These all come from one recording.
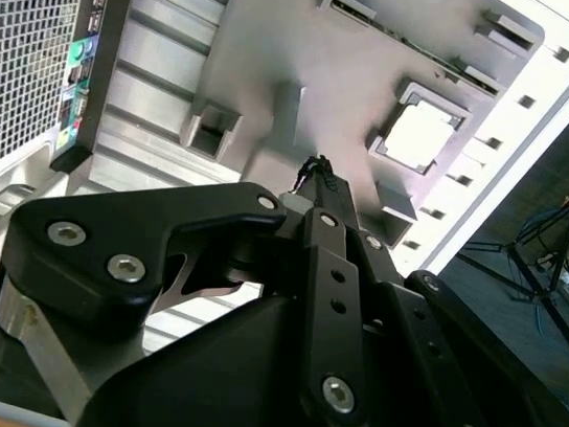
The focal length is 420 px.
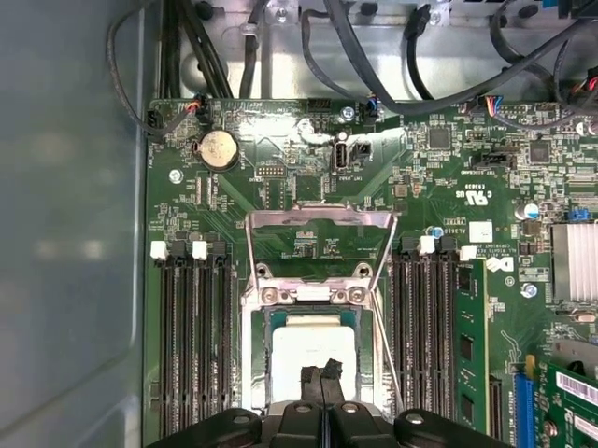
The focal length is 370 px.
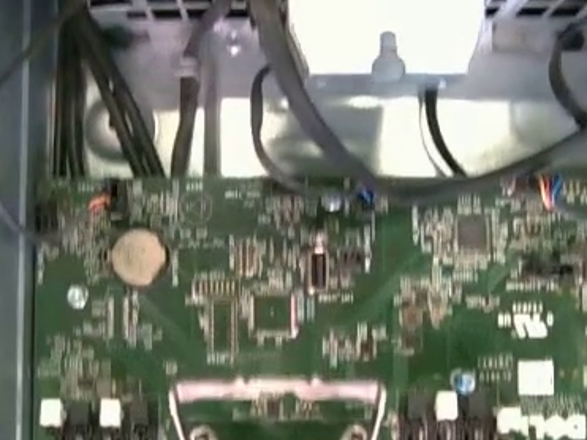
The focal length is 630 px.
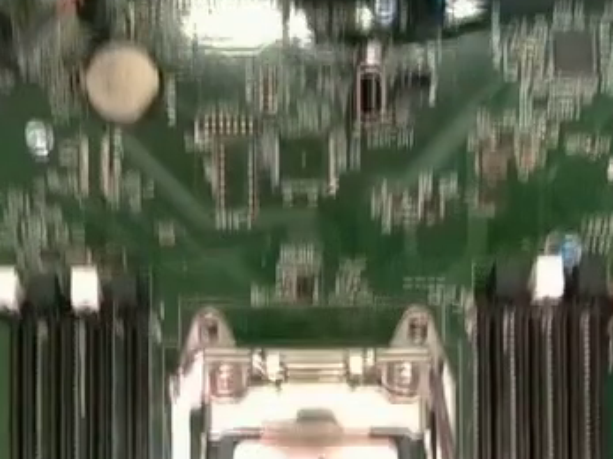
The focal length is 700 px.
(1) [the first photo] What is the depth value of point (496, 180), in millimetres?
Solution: 364
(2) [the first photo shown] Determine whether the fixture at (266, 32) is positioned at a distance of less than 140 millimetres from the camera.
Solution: no
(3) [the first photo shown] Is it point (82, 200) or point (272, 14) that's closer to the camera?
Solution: point (82, 200)
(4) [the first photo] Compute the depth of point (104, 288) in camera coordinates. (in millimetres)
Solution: 70
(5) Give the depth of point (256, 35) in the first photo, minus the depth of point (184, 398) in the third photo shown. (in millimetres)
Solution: 84
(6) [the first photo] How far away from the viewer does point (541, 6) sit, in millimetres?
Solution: 291
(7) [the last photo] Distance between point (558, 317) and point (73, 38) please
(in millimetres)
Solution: 151
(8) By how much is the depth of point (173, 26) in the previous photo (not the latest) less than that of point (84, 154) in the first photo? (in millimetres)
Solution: 93
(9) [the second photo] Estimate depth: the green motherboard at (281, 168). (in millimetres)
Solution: 205
